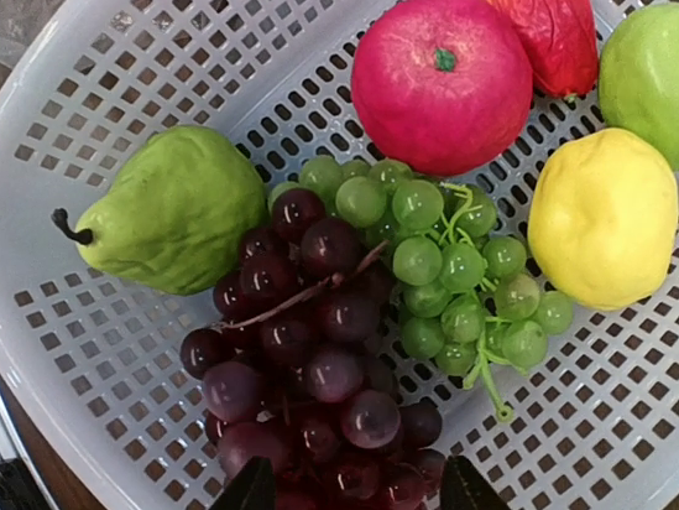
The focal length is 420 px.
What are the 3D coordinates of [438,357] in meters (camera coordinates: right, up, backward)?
(0.041, -0.043, -0.169)

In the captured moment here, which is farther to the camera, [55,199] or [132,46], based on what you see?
[55,199]

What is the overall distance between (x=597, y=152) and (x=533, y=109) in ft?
0.207

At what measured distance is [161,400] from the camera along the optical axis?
153 mm

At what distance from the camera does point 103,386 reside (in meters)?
0.137

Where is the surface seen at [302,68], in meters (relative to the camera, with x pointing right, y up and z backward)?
(-0.019, 0.095, -0.199)

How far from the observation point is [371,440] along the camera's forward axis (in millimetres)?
127

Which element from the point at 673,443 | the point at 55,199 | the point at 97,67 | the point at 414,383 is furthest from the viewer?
the point at 414,383

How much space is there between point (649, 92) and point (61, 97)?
0.226m

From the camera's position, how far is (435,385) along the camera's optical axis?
0.657 ft

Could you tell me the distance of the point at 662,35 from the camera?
4.64 inches

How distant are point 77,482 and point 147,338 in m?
0.185

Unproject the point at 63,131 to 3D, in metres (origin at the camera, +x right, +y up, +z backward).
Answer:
(-0.109, 0.048, -0.136)

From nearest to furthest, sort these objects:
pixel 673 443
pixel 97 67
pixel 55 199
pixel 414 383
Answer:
pixel 673 443 < pixel 97 67 < pixel 55 199 < pixel 414 383

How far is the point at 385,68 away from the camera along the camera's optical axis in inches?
5.24

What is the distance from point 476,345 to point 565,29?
0.140 metres

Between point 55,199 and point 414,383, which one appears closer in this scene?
point 55,199

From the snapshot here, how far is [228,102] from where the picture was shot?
19.1 centimetres

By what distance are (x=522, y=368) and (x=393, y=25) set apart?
13.7cm

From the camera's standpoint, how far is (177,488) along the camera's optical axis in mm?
130

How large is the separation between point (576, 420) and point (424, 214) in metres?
0.106

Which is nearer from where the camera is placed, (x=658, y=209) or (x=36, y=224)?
(x=658, y=209)

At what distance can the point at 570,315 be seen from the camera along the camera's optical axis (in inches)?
5.91
